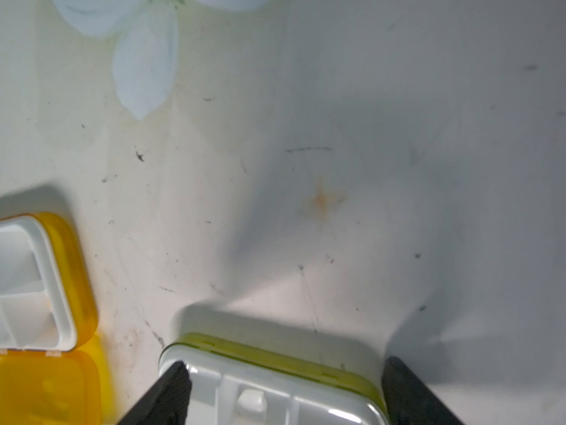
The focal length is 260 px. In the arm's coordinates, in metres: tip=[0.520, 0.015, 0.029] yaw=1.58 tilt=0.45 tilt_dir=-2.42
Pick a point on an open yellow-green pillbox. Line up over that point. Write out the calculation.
Open yellow-green pillbox: at (266, 406)
Going straight down, the gripper lands at: (289, 348)
Gap right in the picture ≈ -0.008 m
Gap up in the picture ≈ -0.021 m
Picture right, in the arm's axes = (cos(yaw), sin(yaw)) = (cos(1.58), sin(1.58)) = (-0.009, 1.000)
Picture up, in the arm's axes = (-sin(yaw), cos(yaw)) = (-1.000, -0.009)
Move = gap right * picture right + gap up * picture up = -0.008 * (-0.009, 1.000) + (-0.021) * (-1.000, -0.009) = (0.021, -0.008) m
New position = tip + move = (0.520, 0.015) + (0.021, -0.008) = (0.541, 0.007) m
Distance to move = sqrt(0.021^2 + (-0.008)^2) = 0.022 m
Lined up already (within 0.02 m)? 0.022 >= 0.02, so no
